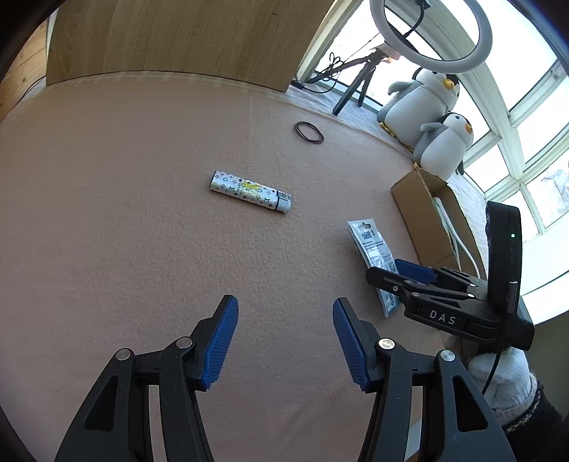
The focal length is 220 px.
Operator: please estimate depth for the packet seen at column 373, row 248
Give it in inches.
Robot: It's 8.8 inches away.
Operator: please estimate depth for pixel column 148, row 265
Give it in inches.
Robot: It's 5.8 inches away.
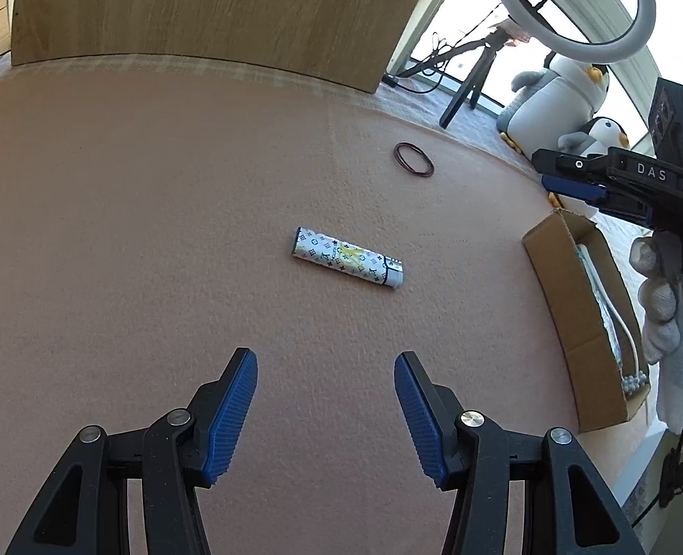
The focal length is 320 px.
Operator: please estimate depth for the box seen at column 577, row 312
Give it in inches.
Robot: It's 10.7 inches away.
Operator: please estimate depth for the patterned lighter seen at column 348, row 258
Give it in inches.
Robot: It's 8.6 inches away.
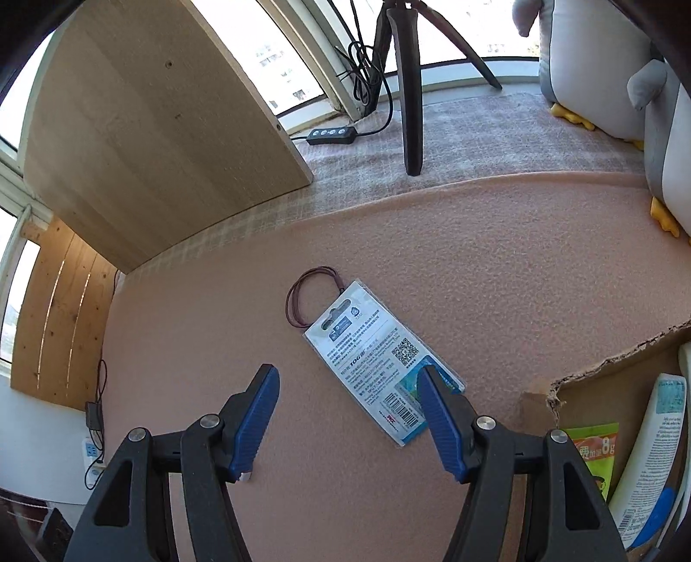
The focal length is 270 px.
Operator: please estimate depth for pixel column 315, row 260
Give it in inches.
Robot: It's 9.0 inches away.
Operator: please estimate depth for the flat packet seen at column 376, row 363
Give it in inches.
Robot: It's 6.6 inches away.
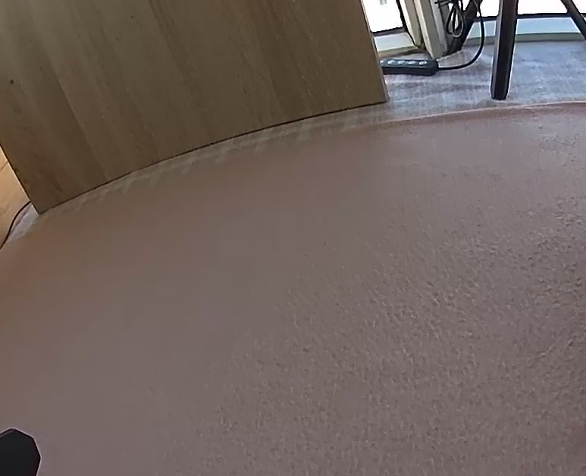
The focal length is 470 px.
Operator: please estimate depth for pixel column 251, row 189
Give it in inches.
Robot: It's 16.9 inches away.
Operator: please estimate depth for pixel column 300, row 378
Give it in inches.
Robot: It's 10.1 inches away.
